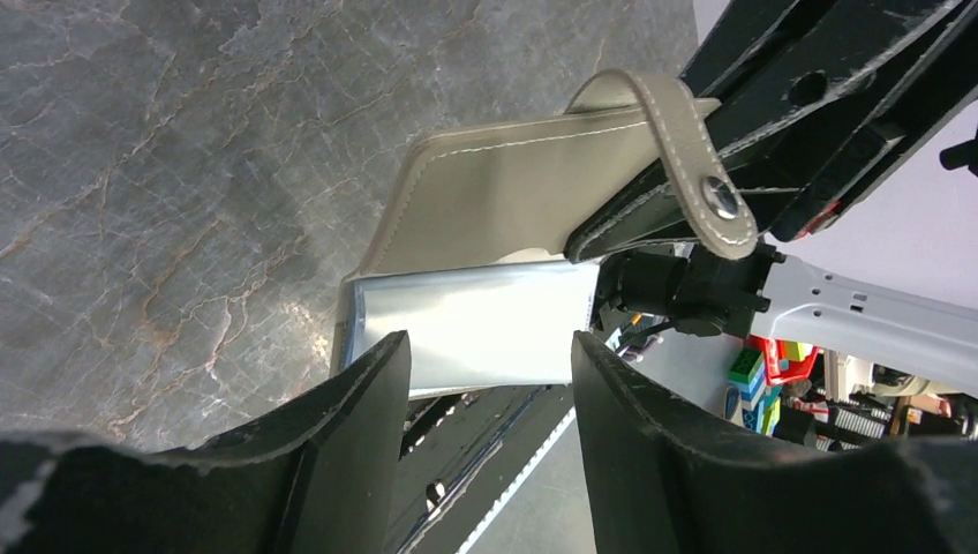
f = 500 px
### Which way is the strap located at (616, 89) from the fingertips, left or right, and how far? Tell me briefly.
Estimate: 2.9 cm right.

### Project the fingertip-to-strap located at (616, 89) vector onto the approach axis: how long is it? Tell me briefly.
That'd be 2.2 cm.

